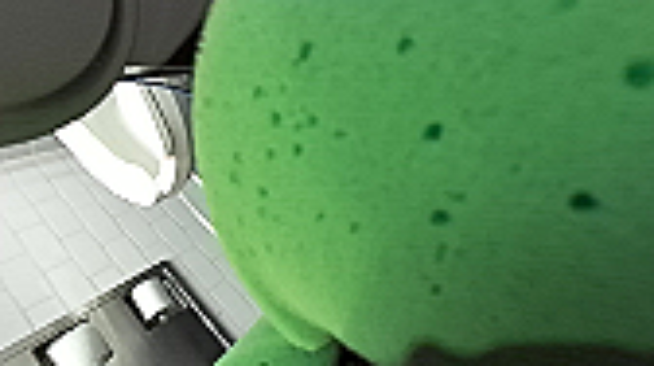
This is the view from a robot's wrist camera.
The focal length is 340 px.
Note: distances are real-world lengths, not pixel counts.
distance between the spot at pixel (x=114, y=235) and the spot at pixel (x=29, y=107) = 112.9 cm
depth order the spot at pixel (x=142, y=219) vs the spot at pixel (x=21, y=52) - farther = the spot at pixel (x=142, y=219)
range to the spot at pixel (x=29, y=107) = 12.6 cm
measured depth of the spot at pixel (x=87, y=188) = 115.7 cm
